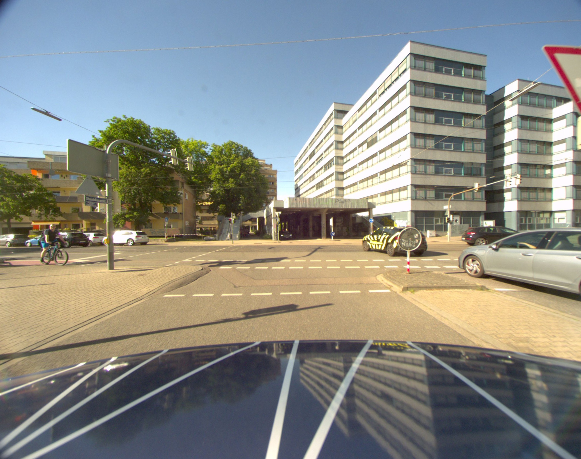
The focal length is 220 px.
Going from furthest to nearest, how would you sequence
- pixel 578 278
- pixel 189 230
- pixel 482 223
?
pixel 189 230
pixel 482 223
pixel 578 278

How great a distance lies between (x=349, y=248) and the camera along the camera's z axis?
52.3 ft

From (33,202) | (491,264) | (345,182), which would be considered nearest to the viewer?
(491,264)

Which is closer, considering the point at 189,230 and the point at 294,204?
the point at 294,204

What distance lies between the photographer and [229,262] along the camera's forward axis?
10.9m

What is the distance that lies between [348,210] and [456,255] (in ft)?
88.2

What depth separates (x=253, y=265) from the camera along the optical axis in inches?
386

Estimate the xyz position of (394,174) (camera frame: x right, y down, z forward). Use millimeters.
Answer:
(16799, -8864, 34817)

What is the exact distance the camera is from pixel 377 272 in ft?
25.2

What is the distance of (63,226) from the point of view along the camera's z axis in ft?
125

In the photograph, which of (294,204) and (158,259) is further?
(294,204)

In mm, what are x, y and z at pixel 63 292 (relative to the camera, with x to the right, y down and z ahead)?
(-6045, 1691, 5997)

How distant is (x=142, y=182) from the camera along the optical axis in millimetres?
29948

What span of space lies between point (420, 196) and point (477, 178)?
10.7 metres

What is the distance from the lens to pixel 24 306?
505cm

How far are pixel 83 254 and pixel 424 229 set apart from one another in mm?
37742

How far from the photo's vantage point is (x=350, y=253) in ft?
43.8

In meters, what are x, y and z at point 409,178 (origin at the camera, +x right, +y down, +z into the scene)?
(17.32, -7.35, 31.22)

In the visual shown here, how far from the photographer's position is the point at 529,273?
462 cm

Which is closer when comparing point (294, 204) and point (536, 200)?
point (294, 204)

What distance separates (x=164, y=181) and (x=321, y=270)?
32.5m

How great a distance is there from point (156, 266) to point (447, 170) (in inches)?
1605

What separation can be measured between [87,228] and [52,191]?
21.7 ft
